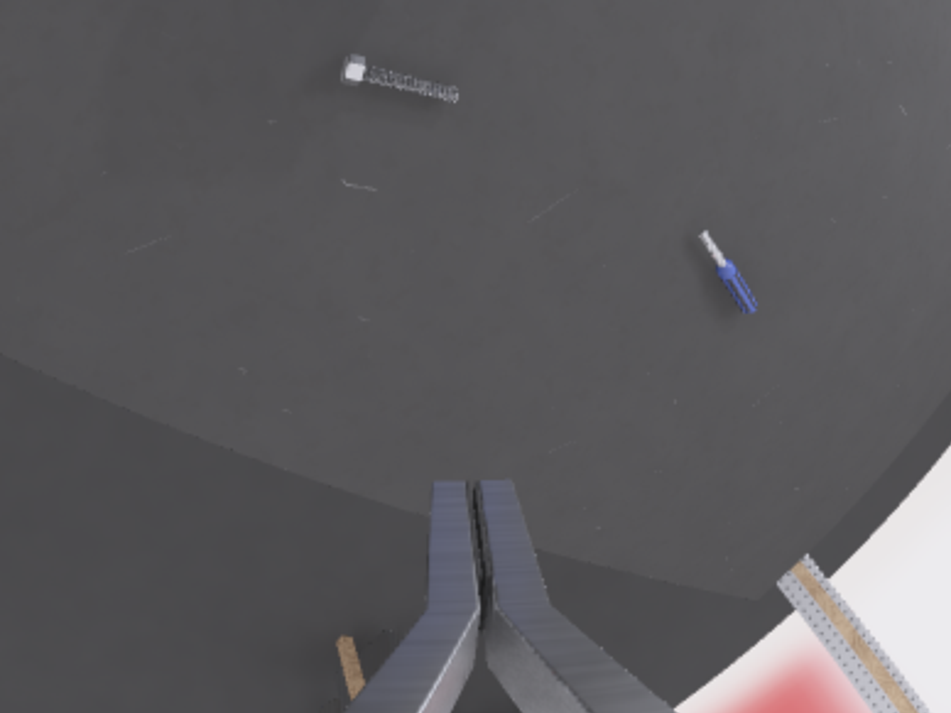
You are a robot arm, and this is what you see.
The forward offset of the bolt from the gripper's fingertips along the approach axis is 0.216 m.
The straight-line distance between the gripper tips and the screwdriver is 0.362 m.
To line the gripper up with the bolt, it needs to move 0.016 m to the left.
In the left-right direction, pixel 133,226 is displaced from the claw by 0.144 m to the left.
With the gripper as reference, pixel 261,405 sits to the left.
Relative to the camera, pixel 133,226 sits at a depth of 0.277 m.
